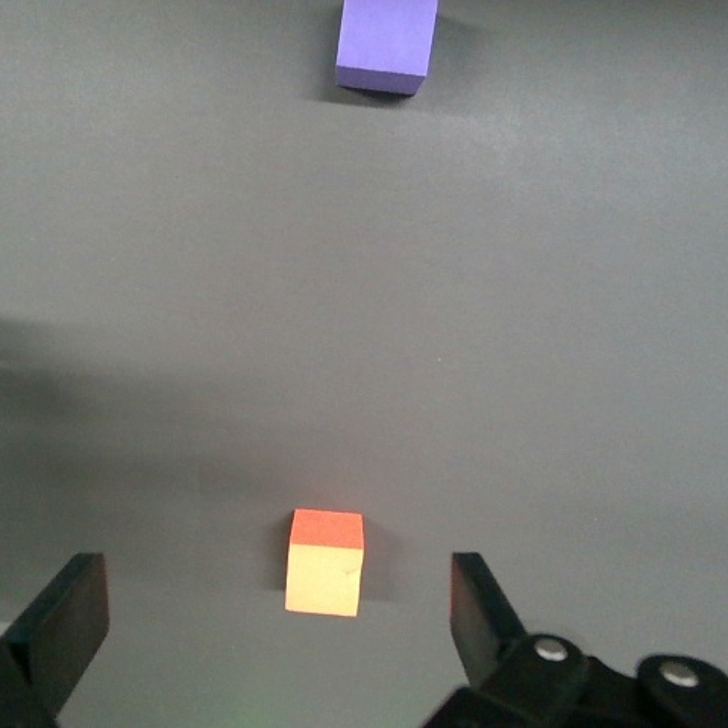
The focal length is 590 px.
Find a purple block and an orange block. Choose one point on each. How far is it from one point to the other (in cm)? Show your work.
Purple block: pixel (389, 43), depth ≈ 38.6 cm
Orange block: pixel (323, 561), depth ≈ 47.0 cm
Gap across the image ≈ 37.3 cm
Depth gap = 47.0 − 38.6 = 8.4 cm
Distance = √(gap across the image² + depth gap²) = √(37.3² + 8.4²) = 38.2 cm
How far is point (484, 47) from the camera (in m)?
0.43
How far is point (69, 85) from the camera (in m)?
0.46
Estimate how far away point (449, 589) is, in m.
0.54
